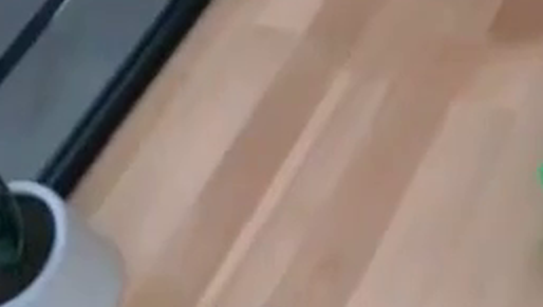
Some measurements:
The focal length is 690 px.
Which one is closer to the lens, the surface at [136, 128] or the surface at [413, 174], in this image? surface at [413, 174]
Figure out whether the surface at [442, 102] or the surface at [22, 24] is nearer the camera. surface at [442, 102]
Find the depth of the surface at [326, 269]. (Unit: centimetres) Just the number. 44.5
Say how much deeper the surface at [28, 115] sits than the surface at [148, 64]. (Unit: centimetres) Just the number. 135.4
